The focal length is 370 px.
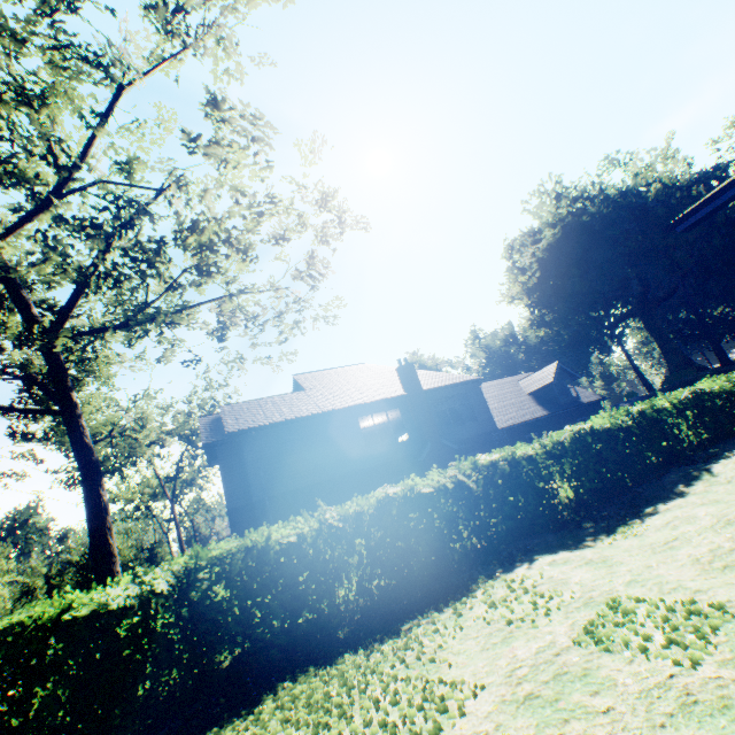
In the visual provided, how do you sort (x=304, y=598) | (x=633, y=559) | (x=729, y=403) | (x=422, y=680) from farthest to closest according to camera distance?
(x=729, y=403)
(x=304, y=598)
(x=633, y=559)
(x=422, y=680)

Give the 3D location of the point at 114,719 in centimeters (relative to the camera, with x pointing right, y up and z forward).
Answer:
(-430, -598, 625)

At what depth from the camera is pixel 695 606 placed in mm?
4320

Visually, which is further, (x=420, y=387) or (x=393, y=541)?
(x=420, y=387)

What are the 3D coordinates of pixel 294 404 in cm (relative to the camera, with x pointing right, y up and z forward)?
(-415, -212, 2092)

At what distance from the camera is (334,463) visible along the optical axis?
63.1 ft

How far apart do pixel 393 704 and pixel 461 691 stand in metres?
0.86

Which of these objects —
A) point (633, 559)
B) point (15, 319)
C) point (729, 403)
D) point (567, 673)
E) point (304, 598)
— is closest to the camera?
point (567, 673)

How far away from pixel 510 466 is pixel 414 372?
11.8 metres

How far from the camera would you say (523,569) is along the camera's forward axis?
25.1ft

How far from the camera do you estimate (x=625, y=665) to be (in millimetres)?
3816

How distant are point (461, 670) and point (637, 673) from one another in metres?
2.05

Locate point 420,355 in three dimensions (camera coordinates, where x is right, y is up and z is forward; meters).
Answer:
(10.00, 2.26, 68.81)

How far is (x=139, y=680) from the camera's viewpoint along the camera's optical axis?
6672mm

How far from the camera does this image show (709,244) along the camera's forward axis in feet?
134

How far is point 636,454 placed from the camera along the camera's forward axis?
44.0ft

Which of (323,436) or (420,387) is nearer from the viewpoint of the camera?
(323,436)

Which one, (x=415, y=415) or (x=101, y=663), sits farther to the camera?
(x=415, y=415)

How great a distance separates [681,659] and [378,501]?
642 cm

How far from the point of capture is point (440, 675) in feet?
15.8

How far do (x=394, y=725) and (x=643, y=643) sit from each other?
114 inches

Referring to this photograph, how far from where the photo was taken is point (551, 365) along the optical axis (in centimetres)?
2747

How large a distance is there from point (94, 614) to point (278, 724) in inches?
174
